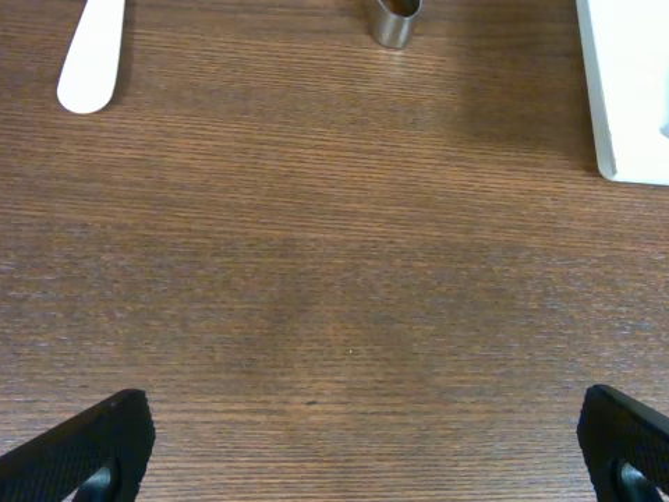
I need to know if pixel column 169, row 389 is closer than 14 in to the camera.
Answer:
yes
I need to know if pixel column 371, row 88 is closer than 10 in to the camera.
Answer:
yes
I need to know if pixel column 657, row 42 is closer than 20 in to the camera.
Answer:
yes
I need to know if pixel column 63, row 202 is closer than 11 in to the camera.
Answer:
yes
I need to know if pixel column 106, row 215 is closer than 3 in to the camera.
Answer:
no
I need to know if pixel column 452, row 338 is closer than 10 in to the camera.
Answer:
yes
